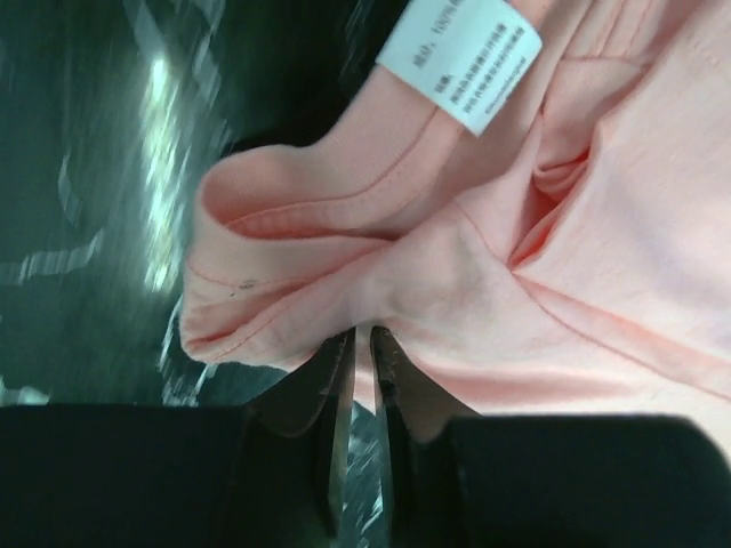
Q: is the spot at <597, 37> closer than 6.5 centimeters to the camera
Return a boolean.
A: False
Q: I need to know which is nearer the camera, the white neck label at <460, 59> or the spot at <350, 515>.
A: The white neck label at <460, 59>
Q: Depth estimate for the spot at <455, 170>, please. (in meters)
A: 0.120 meters
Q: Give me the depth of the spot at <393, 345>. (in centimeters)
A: 12.1 centimeters
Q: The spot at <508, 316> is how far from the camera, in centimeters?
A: 13.6 centimeters
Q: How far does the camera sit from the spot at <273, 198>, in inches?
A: 4.6 inches
